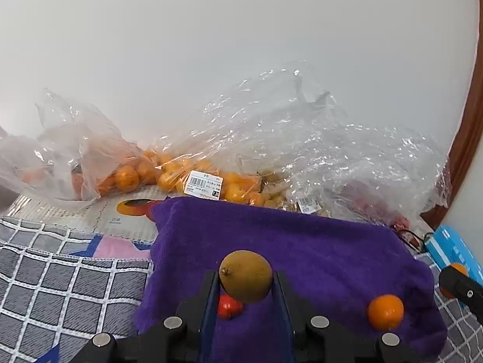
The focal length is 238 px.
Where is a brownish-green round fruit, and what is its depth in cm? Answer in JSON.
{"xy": [246, 276], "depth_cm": 10.9}
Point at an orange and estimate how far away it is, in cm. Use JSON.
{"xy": [385, 312], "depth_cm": 20.4}
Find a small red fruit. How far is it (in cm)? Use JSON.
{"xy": [230, 306], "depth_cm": 19.6}
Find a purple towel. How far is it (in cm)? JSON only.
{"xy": [307, 250], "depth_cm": 30.3}
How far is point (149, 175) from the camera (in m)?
0.35
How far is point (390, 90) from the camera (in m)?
0.37
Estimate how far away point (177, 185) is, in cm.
34.4
